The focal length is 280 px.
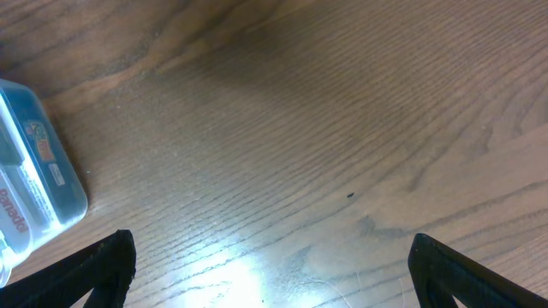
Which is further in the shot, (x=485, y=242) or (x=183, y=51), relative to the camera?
(x=485, y=242)

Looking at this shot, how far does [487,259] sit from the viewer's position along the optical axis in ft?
0.83

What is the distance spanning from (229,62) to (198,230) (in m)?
0.14

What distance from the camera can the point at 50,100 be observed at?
208 millimetres

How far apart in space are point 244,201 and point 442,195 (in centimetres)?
17.3

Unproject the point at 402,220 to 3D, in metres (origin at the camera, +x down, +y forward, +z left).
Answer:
(0.059, 0.242, -0.115)

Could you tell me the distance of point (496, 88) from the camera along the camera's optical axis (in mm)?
239

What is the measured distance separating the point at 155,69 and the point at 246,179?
11.1cm

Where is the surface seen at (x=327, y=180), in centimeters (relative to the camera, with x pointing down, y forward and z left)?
(2.4, 23.3, -4.7)

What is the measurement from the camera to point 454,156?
0.790ft

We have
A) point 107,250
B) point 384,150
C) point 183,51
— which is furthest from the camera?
point 384,150

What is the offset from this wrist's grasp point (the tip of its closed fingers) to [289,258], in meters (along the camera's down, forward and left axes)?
(0.055, 0.141, -0.016)

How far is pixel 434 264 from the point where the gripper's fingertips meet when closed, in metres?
0.05

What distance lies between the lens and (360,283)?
243 millimetres

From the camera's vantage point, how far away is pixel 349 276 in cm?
24.2

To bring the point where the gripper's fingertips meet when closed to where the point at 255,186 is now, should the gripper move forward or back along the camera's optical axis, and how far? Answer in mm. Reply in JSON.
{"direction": "forward", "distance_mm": 133}

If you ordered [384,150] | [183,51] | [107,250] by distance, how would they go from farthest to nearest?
[384,150] → [183,51] → [107,250]

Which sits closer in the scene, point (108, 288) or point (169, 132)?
point (108, 288)

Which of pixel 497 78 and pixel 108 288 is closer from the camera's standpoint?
pixel 108 288

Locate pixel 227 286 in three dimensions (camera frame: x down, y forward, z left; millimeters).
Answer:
(112, 233, 37)

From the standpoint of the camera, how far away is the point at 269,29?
218mm

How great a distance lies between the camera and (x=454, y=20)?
0.757ft

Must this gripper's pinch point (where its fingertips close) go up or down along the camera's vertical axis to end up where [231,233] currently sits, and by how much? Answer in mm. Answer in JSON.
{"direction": "down", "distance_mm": 31}

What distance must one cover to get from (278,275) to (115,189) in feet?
0.50

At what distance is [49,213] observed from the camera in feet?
0.60

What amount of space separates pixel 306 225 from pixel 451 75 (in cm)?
17.7

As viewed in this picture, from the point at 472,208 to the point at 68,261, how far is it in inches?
11.49
